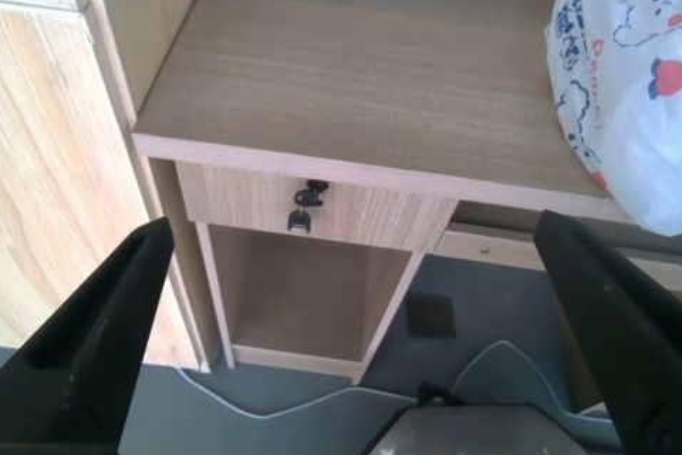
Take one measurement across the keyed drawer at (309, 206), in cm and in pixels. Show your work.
Real size ≈ 28.8 cm
Opposite edges: (183, 190), (445, 225)
Size in pixels = √((445 − 183)² + (225 − 190)²) = 264 px
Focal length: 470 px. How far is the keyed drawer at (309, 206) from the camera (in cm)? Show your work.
Depth = focal length × real size ÷ size in pixels = 470 × 28.8 ÷ 264 = 51.3 cm
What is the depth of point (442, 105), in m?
0.48
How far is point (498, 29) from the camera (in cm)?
57.0
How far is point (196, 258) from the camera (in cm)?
71.2
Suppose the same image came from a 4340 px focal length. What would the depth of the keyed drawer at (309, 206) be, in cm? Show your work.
Depth = focal length × real size ÷ size in pixels = 4340 × 28.8 ÷ 264 = 473.5 cm
